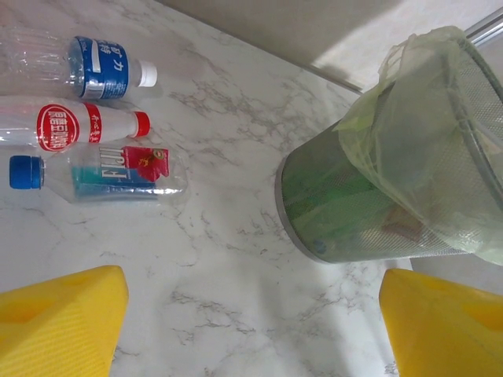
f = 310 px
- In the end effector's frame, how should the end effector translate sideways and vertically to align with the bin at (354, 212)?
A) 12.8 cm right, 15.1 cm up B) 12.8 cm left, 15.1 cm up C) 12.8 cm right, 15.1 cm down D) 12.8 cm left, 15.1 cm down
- C
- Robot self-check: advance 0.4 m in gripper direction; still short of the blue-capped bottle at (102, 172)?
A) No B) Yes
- A
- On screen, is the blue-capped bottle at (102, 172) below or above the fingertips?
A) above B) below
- A
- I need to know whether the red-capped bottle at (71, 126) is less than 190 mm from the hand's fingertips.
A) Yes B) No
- B
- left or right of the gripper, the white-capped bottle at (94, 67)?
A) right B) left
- B
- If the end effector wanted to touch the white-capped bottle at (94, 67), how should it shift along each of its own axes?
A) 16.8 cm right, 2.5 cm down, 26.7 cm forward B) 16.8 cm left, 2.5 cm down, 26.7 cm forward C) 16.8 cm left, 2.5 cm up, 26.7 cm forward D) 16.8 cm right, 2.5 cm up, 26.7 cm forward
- C
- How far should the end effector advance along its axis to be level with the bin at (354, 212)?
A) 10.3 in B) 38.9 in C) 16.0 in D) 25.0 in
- A
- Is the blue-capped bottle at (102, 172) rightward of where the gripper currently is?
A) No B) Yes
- A
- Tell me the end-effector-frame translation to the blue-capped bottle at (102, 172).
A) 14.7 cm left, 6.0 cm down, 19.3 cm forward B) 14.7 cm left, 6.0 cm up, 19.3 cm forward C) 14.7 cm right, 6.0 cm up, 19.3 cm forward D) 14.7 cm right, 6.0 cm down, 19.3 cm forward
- A
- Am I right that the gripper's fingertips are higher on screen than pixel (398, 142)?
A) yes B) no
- B
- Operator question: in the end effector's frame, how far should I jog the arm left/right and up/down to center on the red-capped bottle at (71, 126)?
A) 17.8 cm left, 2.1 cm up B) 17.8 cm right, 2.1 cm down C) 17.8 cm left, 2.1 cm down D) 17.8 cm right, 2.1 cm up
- C
